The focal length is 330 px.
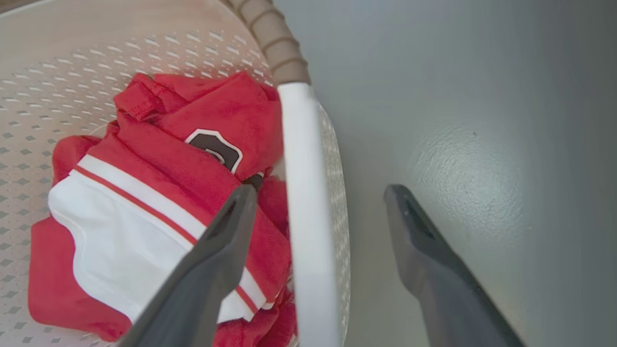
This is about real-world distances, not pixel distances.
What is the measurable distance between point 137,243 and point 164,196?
0.103ft

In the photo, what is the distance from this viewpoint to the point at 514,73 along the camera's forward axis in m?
0.20

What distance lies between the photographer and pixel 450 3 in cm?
20.8

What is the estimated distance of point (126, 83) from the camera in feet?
0.68

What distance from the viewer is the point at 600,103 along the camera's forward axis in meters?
0.18

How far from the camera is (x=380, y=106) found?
0.729 feet

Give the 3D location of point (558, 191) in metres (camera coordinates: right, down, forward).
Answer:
(0.150, 0.011, 0.194)

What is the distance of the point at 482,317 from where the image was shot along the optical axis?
2.54 inches

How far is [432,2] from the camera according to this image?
8.33 inches

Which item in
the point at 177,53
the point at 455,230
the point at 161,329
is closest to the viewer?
the point at 161,329

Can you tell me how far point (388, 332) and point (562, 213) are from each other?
0.13 meters

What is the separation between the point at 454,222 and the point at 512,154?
54 millimetres

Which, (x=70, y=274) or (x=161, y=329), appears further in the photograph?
(x=70, y=274)

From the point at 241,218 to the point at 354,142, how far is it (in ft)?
0.48

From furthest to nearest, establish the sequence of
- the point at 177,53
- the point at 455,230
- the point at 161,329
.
the point at 455,230
the point at 177,53
the point at 161,329

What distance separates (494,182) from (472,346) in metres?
0.17

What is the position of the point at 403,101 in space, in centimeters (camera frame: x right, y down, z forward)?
(6.3, -4.8, 21.8)

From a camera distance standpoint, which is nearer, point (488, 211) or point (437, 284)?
point (437, 284)

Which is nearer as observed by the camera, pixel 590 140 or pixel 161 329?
pixel 161 329

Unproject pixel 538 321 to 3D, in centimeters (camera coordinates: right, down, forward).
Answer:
(14.1, 9.1, 19.9)

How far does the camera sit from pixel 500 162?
7.95 inches

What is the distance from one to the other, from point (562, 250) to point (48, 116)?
1.148 feet

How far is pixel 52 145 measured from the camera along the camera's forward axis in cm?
24.5
